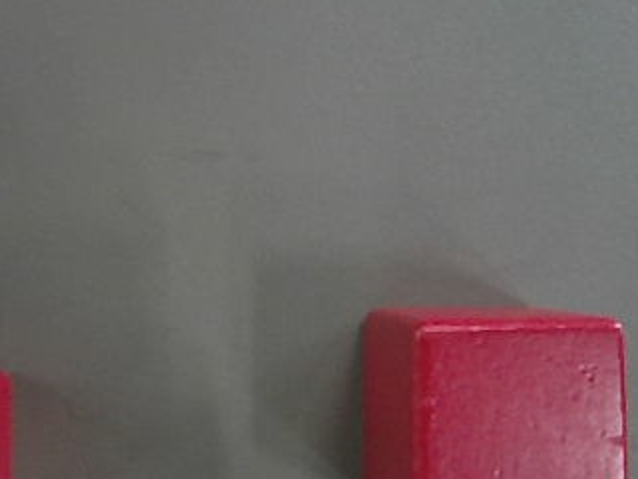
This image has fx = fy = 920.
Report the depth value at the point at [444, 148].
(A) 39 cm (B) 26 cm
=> (B) 26 cm
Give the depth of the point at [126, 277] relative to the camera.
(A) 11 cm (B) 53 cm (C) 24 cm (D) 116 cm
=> (C) 24 cm
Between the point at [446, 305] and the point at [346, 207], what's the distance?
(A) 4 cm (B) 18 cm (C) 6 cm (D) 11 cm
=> (A) 4 cm
